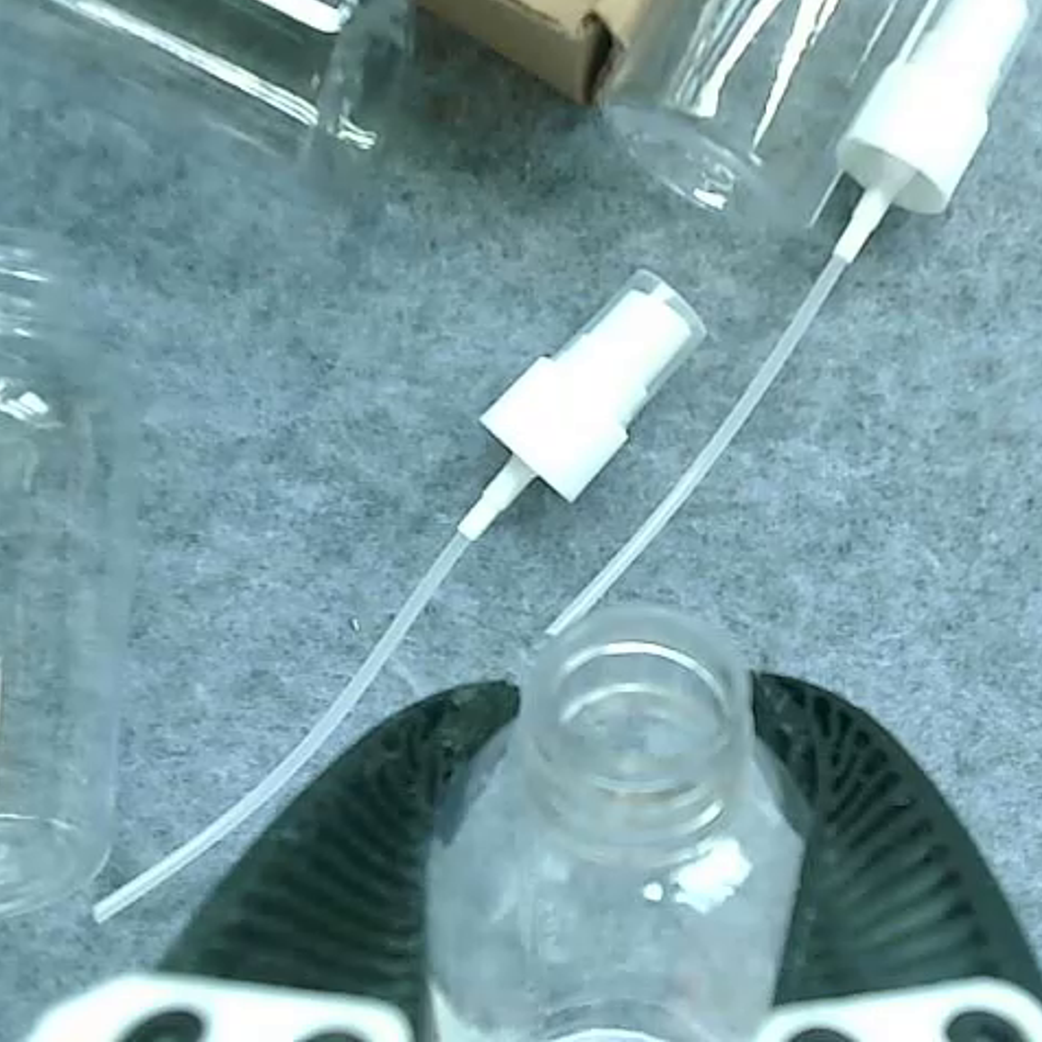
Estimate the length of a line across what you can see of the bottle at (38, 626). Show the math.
Actual size ≈ 12.8 cm
Edge pixels: (38, 239), (38, 905)
Apparent size = 905 − 239 = 666 px
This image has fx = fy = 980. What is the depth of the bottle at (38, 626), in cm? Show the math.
Distance from the camera = focal length × actual size ÷ apparent size = 980 × 12.8 ÷ 666 = 18.8 cm
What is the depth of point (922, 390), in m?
0.20
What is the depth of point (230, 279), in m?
0.18
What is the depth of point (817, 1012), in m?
0.07
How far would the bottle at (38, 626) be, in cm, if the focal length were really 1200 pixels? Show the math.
Distance from the camera = focal length × actual size ÷ apparent size = 1200 × 12.8 ÷ 666 = 23.1 cm
